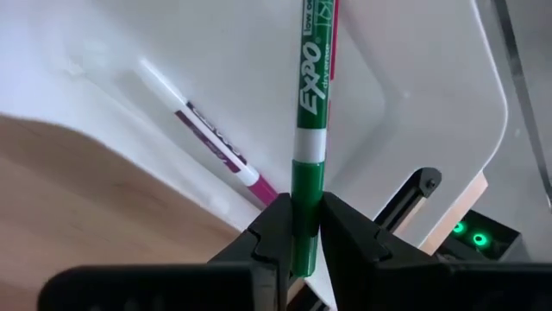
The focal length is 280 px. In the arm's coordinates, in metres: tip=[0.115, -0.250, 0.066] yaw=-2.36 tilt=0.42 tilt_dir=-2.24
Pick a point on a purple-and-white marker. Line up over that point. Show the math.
Purple-and-white marker: at (216, 142)
Where the gripper would land: (248, 150)
Offset right in the picture ≈ -0.019 m
Offset up in the picture ≈ 0.008 m
Picture right, in the arm's axes = (cos(yaw), sin(yaw)) = (cos(-2.36), sin(-2.36)) = (-0.710, -0.704)
Picture up, in the arm's axes = (-sin(yaw), cos(yaw)) = (0.704, -0.710)
Move = offset right · picture right + offset up · picture up = -0.019 · (-0.710, -0.704) + 0.008 · (0.704, -0.710) = (0.019, 0.008) m
Target = tip + move = (0.115, -0.250) + (0.019, 0.008) = (0.134, -0.242) m
Length of the move = √(0.019² + 0.008²) = 0.021 m
Already lined up (within 0.02 m)? 0.021 ≥ 0.02, so no
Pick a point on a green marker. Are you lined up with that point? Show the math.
Green marker: at (308, 130)
Where the gripper would land: (248, 150)
Offset right in the picture ≈ -0.006 m (as if seen from straight overhead; perspective puts the point's pixel right of the landing spot)
Offset up in the picture ≈ 0.032 m
Picture right, in the arm's axes = (cos(yaw), sin(yaw)) = (cos(-2.36), sin(-2.36)) = (-0.710, -0.704)
Picture up, in the arm's axes = (-sin(yaw), cos(yaw)) = (0.704, -0.710)
Move = offset right · picture right + offset up · picture up = -0.006 · (-0.710, -0.704) + 0.032 · (0.704, -0.710) = (0.027, -0.018) m
Target = tip + move = (0.115, -0.250) + (0.027, -0.018) = (0.142, -0.268) m
Length of the move = √(0.027² + (-0.018)²) = 0.032 m
Lined up (within 0.02 m)? 0.032 ≥ 0.02, so no
